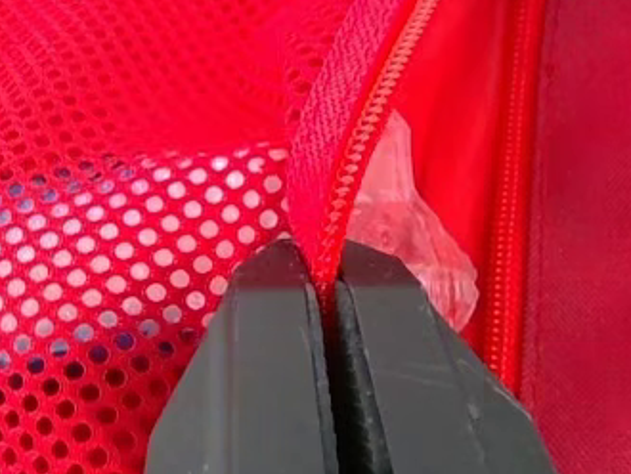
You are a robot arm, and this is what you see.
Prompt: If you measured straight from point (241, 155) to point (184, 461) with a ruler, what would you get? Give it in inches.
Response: ~2.5 inches

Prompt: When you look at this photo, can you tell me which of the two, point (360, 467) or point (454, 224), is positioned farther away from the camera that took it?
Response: It would be point (454, 224).

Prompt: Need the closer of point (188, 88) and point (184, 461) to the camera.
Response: It looks like point (184, 461) is nearer.

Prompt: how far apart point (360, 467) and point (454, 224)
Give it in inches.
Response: 2.9 inches or so.

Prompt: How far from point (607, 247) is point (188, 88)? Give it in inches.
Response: Around 3.0 inches.

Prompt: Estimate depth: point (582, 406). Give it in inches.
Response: Point (582, 406) sits about 4.9 inches away.

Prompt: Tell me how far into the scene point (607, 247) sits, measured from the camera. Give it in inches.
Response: Its depth is about 5.3 inches.

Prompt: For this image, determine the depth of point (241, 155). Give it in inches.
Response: Approximately 4.6 inches.

